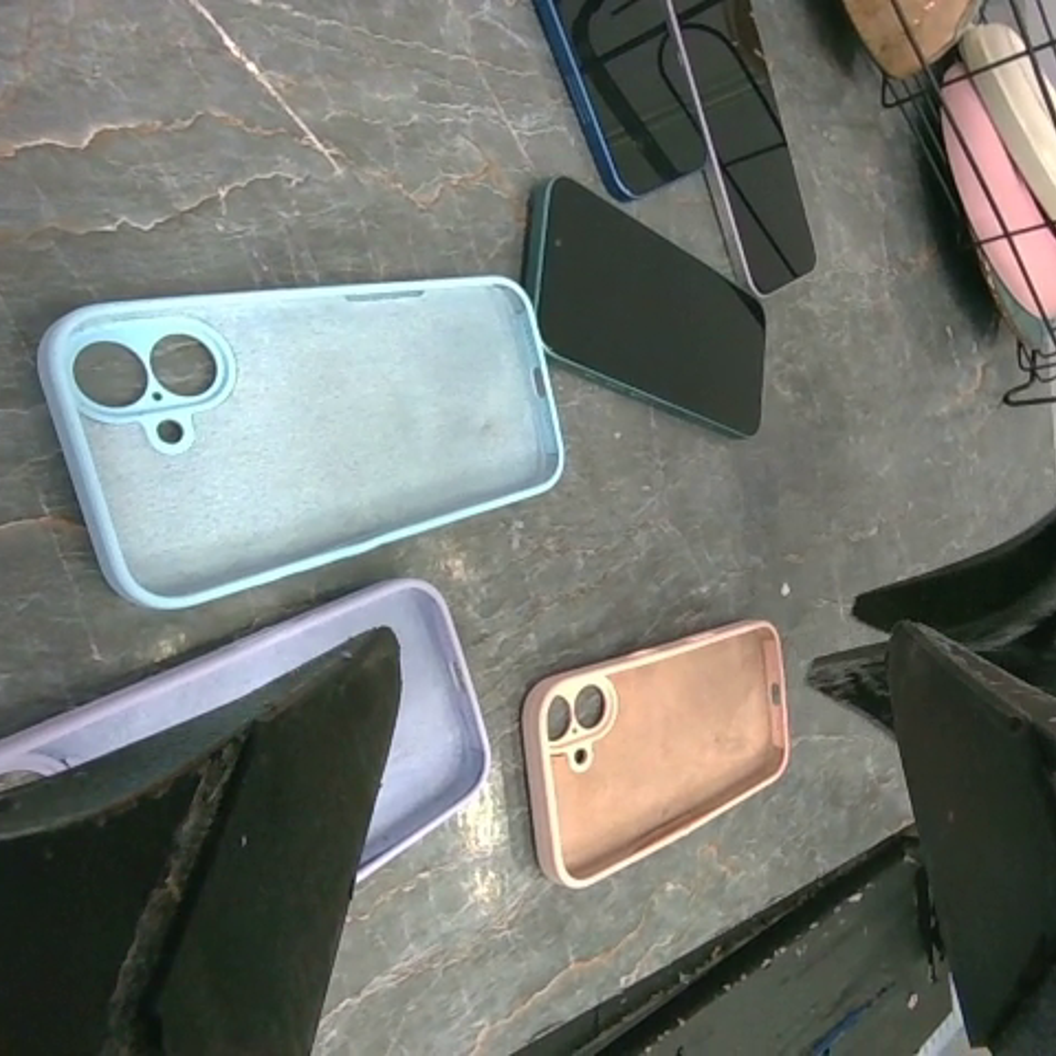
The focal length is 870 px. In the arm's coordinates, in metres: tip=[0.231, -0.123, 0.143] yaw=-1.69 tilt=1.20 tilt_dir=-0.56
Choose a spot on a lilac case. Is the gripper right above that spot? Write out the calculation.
Lilac case: at (441, 757)
Going straight down, the gripper lands at: (281, 640)
Error right in the image: about 0.053 m
Error up in the image: about -0.037 m
Image right, in the arm's axes = (cos(yaw), sin(yaw)) = (cos(-1.69), sin(-1.69)) = (-0.119, -0.993)
Image up, in the arm's axes = (-sin(yaw), cos(yaw)) = (0.993, -0.119)
Move = error right * image right + error up * image up = 0.053 * (-0.119, -0.993) + (-0.037) * (0.993, -0.119) = (-0.043, -0.048) m
Goal = tip + move = (0.231, -0.123) + (-0.043, -0.048) = (0.188, -0.171) m
Length of the move = sqrt((-0.043)^2 + (-0.048)^2) = 0.064 m
Lined up (within 0.02 m)? 0.064 >= 0.02, so no
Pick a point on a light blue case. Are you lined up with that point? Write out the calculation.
Light blue case: at (353, 419)
Going straight down, the gripper lands at: (281, 640)
Error right in the image: about 0.018 m
Error up in the image: about 0.067 m
Image right, in the arm's axes = (cos(yaw), sin(yaw)) = (cos(-1.69), sin(-1.69)) = (-0.119, -0.993)
Image up, in the arm's axes = (-sin(yaw), cos(yaw)) = (0.993, -0.119)
Move = error right * image right + error up * image up = 0.018 * (-0.119, -0.993) + 0.067 * (0.993, -0.119) = (0.064, -0.026) m
Goal = tip + move = (0.231, -0.123) + (0.064, -0.026) = (0.295, -0.149) m
Length of the move = sqrt(0.064^2 + (-0.026)^2) = 0.069 m
Lined up (within 0.02 m)? 0.069 >= 0.02, so no
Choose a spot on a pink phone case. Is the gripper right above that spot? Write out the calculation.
Pink phone case: at (650, 742)
Going straight down, the gripper lands at: (281, 640)
Error right in the image: about 0.154 m
Error up in the image: about -0.041 m
Image right, in the arm's axes = (cos(yaw), sin(yaw)) = (cos(-1.69), sin(-1.69)) = (-0.119, -0.993)
Image up, in the arm's axes = (-sin(yaw), cos(yaw)) = (0.993, -0.119)
Move = error right * image right + error up * image up = 0.154 * (-0.119, -0.993) + (-0.041) * (0.993, -0.119) = (-0.059, -0.148) m
Goal = tip + move = (0.231, -0.123) + (-0.059, -0.148) = (0.172, -0.271) m
Length of the move = sqrt((-0.059)^2 + (-0.148)^2) = 0.159 m
Lined up (within 0.02 m)? 0.159 >= 0.02, so no
